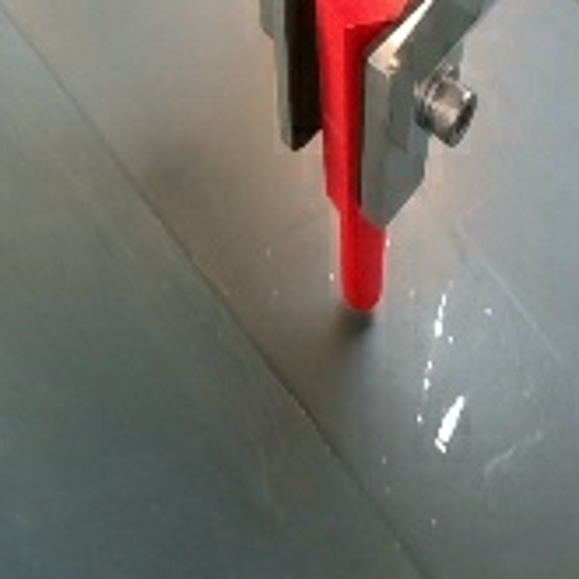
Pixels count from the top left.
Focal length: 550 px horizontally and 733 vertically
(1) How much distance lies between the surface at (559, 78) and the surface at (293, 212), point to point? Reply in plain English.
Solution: Estimated: 13.6 cm.
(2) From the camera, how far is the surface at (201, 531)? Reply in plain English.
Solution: Roughly 13.6 cm from the viewpoint.
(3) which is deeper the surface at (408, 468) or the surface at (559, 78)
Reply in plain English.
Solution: The surface at (559, 78) is further.
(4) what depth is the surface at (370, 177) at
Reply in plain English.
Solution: The surface at (370, 177) sits about 13.6 cm away.
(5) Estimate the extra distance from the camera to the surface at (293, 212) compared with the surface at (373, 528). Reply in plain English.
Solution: Something like 6.1 cm.
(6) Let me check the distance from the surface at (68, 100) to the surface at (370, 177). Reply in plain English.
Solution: Looks like 16.7 cm.
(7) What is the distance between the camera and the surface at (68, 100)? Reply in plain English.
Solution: Roughly 24.6 cm.
